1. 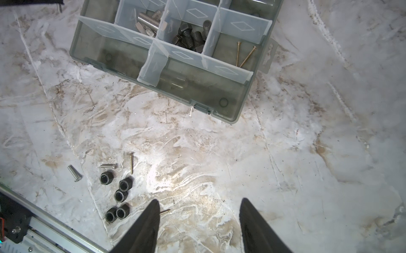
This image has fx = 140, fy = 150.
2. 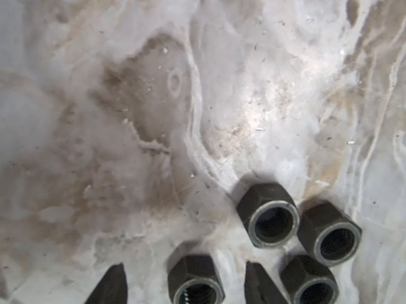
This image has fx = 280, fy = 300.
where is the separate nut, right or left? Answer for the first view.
left
